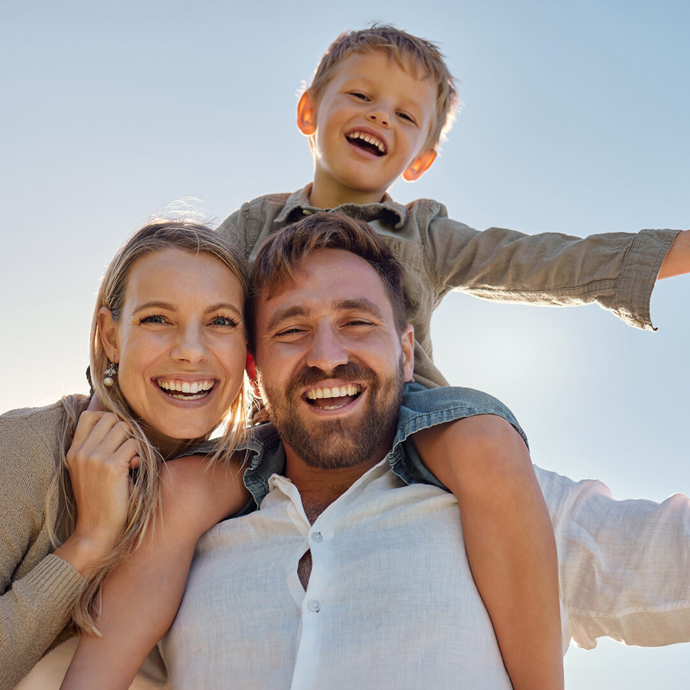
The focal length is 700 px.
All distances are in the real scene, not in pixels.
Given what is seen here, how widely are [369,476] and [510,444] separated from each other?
0.54 m

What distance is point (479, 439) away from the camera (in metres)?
2.23

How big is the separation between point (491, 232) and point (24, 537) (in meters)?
2.35

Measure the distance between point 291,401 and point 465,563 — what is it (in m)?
0.91

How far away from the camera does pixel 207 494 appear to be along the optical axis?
251 centimetres

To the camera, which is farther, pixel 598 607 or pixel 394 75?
pixel 394 75

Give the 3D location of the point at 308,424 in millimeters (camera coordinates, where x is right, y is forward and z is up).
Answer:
(-140, 2656, -302)

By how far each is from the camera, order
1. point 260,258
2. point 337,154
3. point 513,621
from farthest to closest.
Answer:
1. point 337,154
2. point 260,258
3. point 513,621

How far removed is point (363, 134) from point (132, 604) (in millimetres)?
2353

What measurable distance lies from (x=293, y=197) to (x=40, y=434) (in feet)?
6.15

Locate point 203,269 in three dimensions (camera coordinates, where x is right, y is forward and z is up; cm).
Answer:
(-55, 271, 29)

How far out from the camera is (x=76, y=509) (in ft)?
7.96

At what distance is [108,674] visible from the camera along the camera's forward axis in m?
2.07

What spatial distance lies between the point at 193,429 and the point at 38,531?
61 cm

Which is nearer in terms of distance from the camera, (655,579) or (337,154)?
(655,579)

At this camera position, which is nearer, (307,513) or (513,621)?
(513,621)

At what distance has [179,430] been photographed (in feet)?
8.39

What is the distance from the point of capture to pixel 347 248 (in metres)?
2.94

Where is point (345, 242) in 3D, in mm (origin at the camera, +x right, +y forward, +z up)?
(1, 2924, 429)

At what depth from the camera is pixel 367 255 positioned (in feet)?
9.68

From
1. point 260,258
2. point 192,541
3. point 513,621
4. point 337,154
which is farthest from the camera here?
point 337,154

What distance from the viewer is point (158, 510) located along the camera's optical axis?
239 centimetres

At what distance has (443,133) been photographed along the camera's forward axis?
405 centimetres
